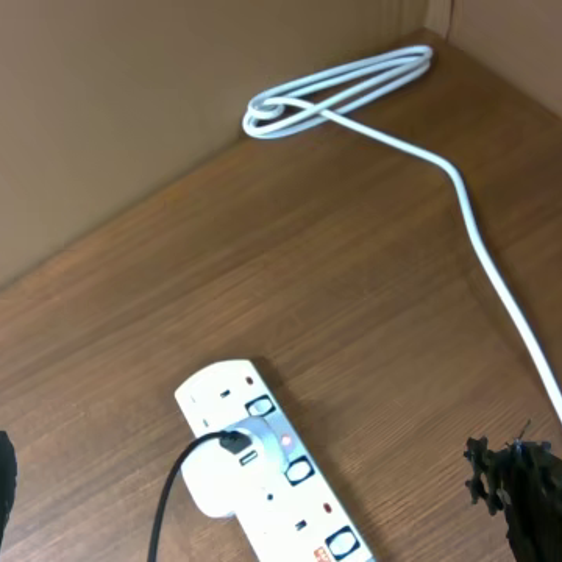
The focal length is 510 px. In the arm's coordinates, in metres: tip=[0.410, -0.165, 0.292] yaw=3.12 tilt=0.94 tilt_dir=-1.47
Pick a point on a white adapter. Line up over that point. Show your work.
White adapter: at (261, 484)
Where the gripper would land: (329, 530)
Gap right in the image ≈ -0.042 m
Gap up in the image ≈ 0.026 m
Image right, in the arm's axes = (cos(yaw), sin(yaw)) = (cos(3.12), sin(3.12)) = (-1.000, 0.022)
Image up, in the arm's axes = (-sin(yaw), cos(yaw)) = (-0.022, -1.000)
Move = gap right × image right + gap up × image up = -0.042 × (-1.000, 0.022) + 0.026 × (-0.022, -1.000) = (0.041, -0.027) m
Target = tip + move = (0.410, -0.165) + (0.041, -0.027) = (0.451, -0.192) m
Length of the move = √(0.041² + (-0.027)²) = 0.049 m
Already lined up (within 0.02 m)? 0.049 ≥ 0.02, so no
